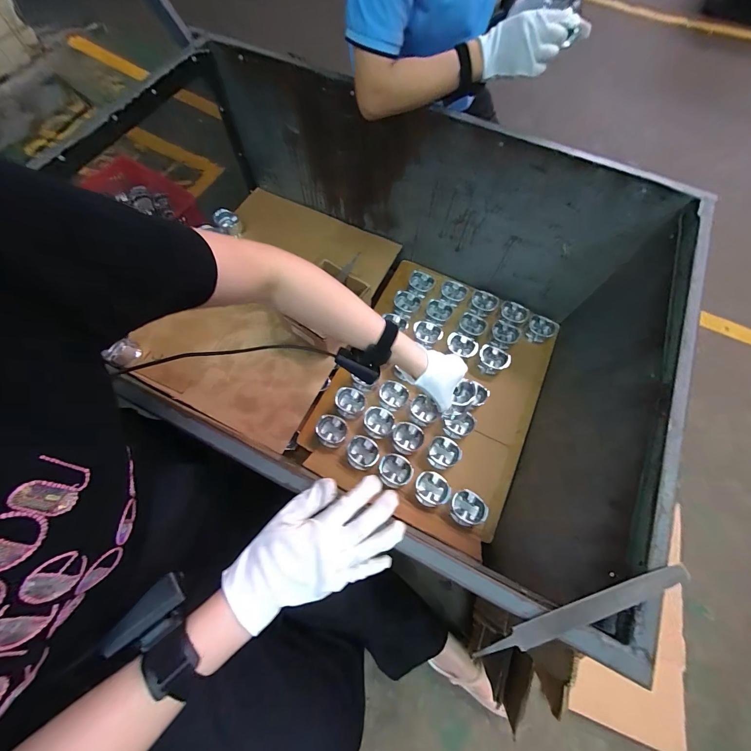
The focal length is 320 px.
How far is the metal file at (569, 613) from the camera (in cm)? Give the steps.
Edges: (474, 656), (686, 571)
Real size ≈ 23.0 cm
Size in the image = sqrt((686 - 474)^2 + (656 - 571)^2) = 228 px
Distance = focal length * real size / size in the image = 320 * 23.0 / 228 = 32.3 cm
